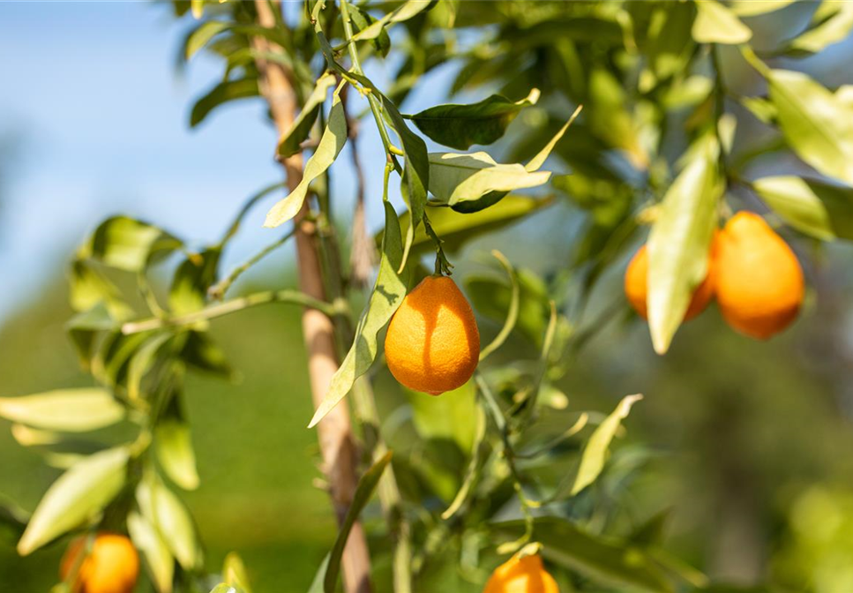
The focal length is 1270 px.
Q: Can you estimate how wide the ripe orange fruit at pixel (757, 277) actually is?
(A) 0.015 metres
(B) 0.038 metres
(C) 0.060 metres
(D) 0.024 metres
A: (B)
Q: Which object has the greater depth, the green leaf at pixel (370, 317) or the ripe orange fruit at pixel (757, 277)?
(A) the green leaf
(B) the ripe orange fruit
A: (B)
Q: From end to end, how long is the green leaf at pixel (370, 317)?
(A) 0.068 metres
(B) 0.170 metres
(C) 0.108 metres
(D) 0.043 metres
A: (A)
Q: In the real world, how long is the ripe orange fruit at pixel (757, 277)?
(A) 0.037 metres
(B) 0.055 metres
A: (B)
